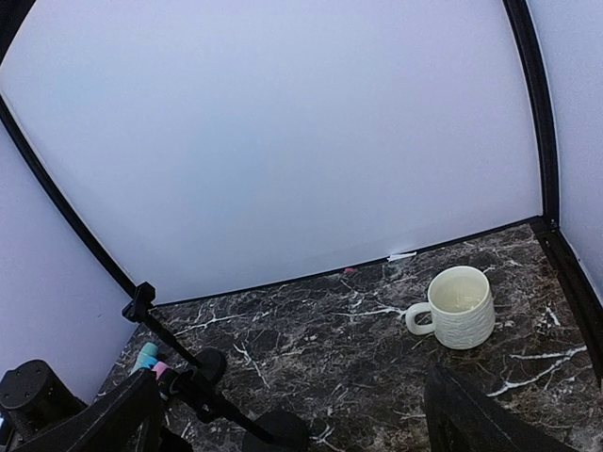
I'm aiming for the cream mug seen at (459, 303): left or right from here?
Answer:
Right
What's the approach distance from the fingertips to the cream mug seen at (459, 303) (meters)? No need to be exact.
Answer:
Roughly 0.29 m
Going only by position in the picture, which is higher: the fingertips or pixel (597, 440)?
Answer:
The fingertips
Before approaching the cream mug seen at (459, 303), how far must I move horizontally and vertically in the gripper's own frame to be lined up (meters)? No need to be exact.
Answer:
Right by 0.25 m; down by 0.21 m
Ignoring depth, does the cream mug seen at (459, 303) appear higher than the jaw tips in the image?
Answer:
Yes
